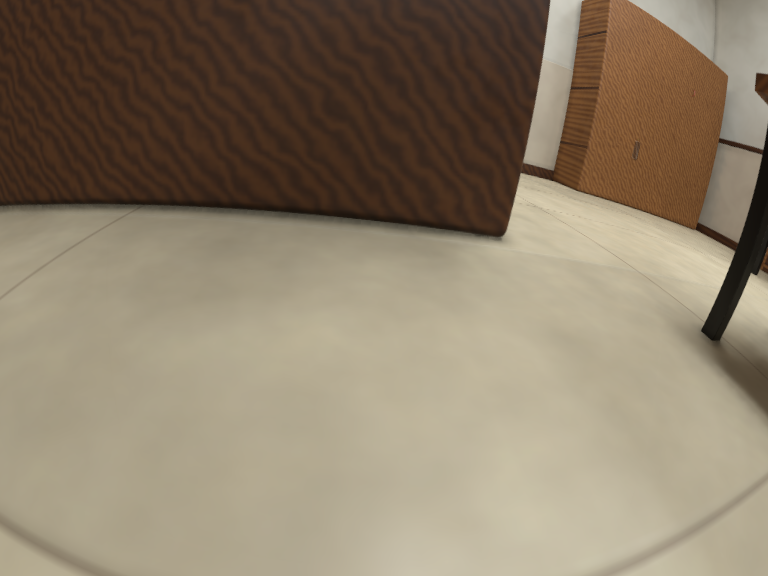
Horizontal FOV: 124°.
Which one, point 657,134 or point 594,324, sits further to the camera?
point 657,134

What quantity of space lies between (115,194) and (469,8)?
0.764 m

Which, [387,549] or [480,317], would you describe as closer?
[387,549]

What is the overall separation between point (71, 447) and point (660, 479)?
1.380ft

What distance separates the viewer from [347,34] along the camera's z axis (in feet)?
1.588

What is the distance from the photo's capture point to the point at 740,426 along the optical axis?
0.231m

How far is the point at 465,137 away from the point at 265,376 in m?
0.526

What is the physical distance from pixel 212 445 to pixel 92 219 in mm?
585

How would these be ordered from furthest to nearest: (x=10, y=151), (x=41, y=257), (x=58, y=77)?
(x=10, y=151) → (x=58, y=77) → (x=41, y=257)

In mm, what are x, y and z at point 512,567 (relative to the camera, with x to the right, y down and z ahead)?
(69, 150, 139)

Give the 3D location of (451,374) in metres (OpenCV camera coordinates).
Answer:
(0.057, 0.073, 0.288)

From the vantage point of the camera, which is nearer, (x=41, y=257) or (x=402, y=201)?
(x=41, y=257)

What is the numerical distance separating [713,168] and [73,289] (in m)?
4.489

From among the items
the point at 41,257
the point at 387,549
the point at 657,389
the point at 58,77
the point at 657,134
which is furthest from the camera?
the point at 657,134

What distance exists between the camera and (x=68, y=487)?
124 millimetres

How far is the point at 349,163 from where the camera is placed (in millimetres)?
590

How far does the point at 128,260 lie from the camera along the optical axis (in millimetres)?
380

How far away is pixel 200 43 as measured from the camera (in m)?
0.458

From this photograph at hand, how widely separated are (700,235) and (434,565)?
11.842 feet

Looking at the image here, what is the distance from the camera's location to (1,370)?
0.554 ft

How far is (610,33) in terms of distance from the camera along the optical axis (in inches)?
68.78

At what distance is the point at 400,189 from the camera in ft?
2.031

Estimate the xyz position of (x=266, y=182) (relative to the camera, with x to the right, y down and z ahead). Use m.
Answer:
(-0.211, -0.189, 0.592)
